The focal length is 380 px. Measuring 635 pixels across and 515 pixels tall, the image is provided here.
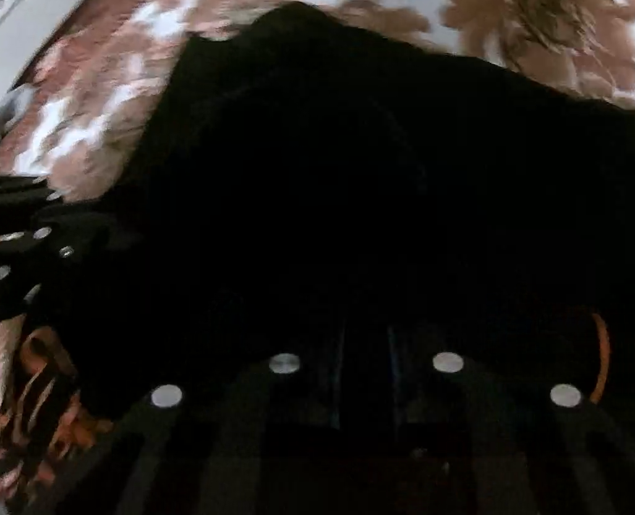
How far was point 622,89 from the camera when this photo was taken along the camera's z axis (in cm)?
21.5

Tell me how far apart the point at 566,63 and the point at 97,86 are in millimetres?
613

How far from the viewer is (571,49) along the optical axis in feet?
0.787

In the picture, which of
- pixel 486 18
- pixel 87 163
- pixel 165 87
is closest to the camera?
pixel 486 18

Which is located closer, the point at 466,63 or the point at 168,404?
the point at 168,404

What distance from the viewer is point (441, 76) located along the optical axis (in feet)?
0.767

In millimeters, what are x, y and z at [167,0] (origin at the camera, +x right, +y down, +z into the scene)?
(-267, -406, 484)

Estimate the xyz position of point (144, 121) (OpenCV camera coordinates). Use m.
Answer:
(-0.208, -0.149, 0.390)

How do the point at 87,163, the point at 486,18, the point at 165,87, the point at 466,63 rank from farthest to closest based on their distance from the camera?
the point at 87,163, the point at 165,87, the point at 486,18, the point at 466,63

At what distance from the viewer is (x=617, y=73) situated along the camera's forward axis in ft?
0.719

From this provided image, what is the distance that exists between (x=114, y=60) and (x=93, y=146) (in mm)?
179

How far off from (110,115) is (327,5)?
1.024 ft

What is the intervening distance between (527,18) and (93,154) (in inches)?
20.42

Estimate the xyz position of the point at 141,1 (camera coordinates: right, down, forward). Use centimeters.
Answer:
(-34.3, -44.3, 52.0)

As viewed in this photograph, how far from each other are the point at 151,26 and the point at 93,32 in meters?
0.218

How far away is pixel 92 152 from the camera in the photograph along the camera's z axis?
1.348ft

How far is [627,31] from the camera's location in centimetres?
21.7

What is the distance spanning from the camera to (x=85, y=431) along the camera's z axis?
25.9 centimetres

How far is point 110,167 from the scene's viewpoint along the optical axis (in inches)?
15.02

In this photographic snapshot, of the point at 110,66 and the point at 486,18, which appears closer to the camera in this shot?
the point at 486,18

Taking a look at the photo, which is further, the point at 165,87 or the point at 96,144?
the point at 96,144

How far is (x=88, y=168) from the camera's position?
0.403 m

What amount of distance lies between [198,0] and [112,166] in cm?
28.7
